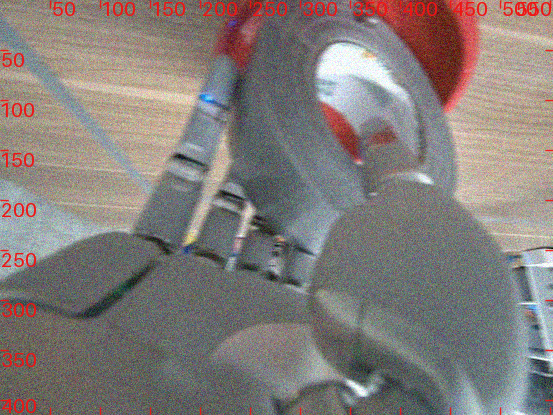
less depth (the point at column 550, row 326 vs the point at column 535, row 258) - The point at column 535, row 258
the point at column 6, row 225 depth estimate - 0.477 m
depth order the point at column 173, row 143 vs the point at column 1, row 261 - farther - The point at column 1, row 261
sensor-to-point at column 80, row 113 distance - 0.295 m
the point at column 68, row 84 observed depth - 0.258 m
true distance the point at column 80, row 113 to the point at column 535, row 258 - 1.178 m
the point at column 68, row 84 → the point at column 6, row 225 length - 0.372 m
